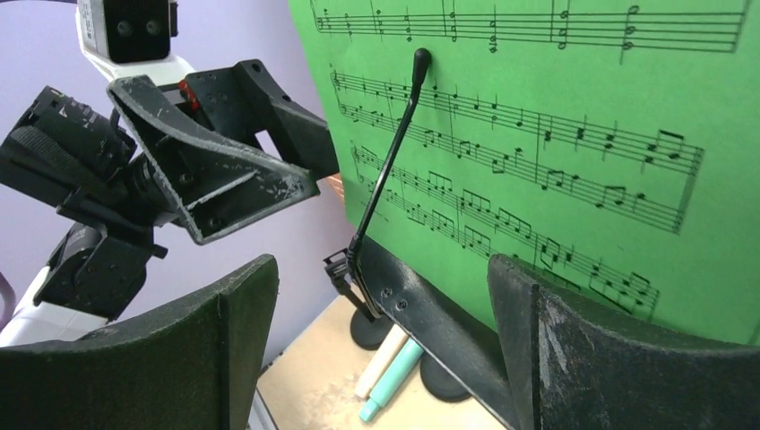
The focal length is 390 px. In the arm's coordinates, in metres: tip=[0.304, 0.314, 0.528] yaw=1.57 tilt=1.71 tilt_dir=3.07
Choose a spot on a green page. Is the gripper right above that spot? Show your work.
Green page: pixel (576, 165)
Where the gripper would land: (436, 335)
Error right in the image ≈ 0.071 m
Error up in the image ≈ -0.009 m (measured in the arm's xy plane; from this camera angle, the point appears above the landing spot)
Image right, in the arm's axes = (cos(yaw), sin(yaw)) = (cos(1.57), sin(1.57)) = (0.001, 1.000)
Image up, in the arm's axes = (-sin(yaw), cos(yaw)) = (-1.000, 0.001)
Move = error right · image right + error up · image up = 0.071 · (0.001, 1.000) + (-0.009) · (-1.000, 0.001) = (0.009, 0.071) m
Target = tip + move = (0.304, 0.314) + (0.009, 0.071) = (0.313, 0.385) m
Length of the move = √(0.009² + 0.071²) = 0.072 m
Lined up (within 0.02 m)? 0.072 ≥ 0.02, so no
